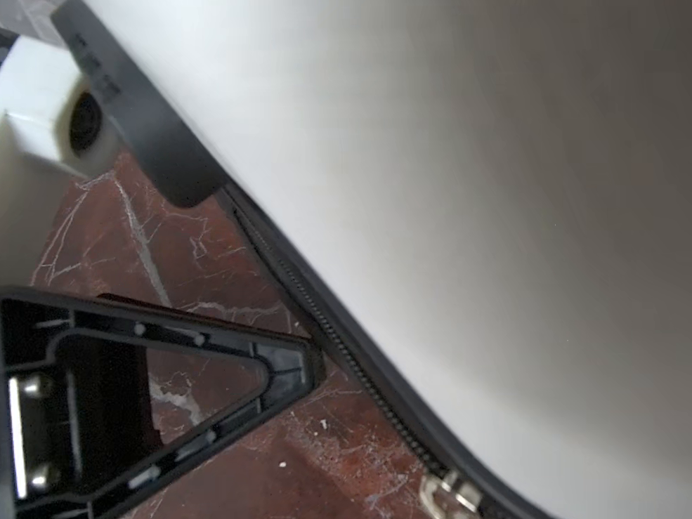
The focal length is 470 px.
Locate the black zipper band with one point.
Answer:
(370, 378)

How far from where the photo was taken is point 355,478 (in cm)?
21.4

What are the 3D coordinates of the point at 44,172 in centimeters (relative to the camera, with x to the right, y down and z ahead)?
(-9.3, -2.6, 17.3)

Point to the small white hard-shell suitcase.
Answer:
(652, 177)

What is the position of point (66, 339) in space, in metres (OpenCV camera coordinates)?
(-0.071, 0.020, 0.141)

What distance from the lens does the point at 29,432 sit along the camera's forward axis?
13.2 cm

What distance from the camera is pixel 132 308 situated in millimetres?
145

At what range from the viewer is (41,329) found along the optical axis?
13.8 centimetres

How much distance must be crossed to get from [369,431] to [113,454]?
0.349ft

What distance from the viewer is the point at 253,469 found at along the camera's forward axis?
24.2 centimetres

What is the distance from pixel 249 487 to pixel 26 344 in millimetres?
136

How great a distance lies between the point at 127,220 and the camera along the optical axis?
1.372 ft

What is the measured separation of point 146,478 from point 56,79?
0.113 m

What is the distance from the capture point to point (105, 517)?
0.133 meters

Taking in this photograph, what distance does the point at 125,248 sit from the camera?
0.398m
